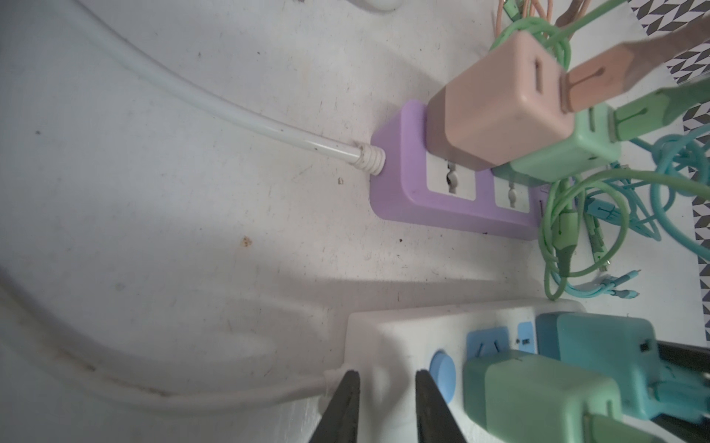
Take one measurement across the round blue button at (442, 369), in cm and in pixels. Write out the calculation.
Actual span ≈ 1.7 cm
Endpoints: (434, 354), (454, 391)
Span in pixels = √((454 − 434)² + (391 − 354)²) = 42 px
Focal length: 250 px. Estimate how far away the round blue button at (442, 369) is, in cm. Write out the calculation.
Depth = focal length × actual span / span in pixels = 250 × 1.7 / 42 = 10.1 cm
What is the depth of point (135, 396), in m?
0.083
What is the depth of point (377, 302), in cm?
13.2
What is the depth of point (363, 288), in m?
0.128
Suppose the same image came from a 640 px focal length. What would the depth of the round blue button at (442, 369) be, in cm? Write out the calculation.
Depth = focal length × actual span / span in pixels = 640 × 1.7 / 42 = 25.9 cm
